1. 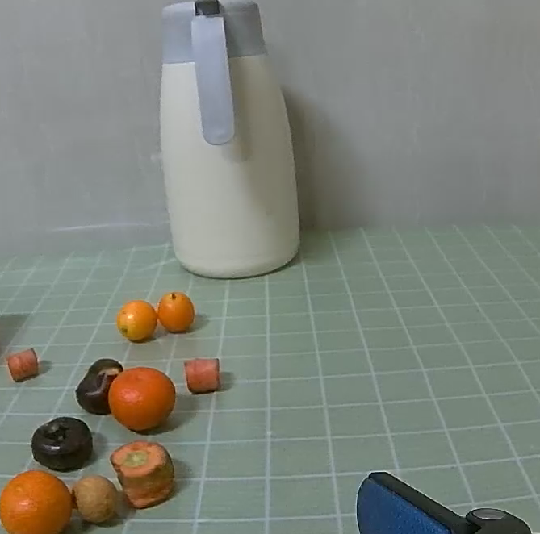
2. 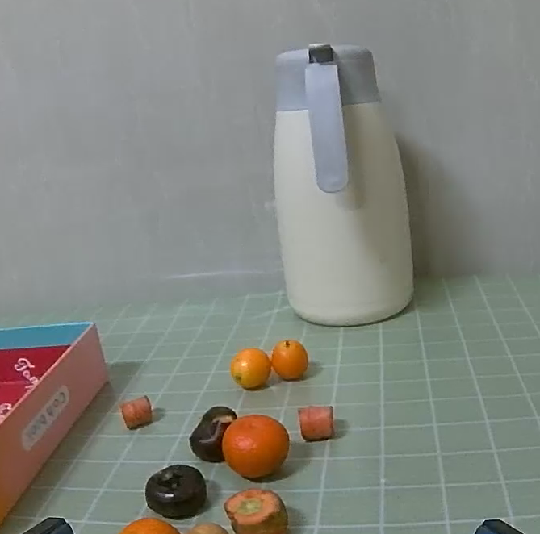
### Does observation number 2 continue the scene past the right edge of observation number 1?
No.

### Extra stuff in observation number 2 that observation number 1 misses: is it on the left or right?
Left.

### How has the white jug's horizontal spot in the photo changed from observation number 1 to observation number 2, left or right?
Right.

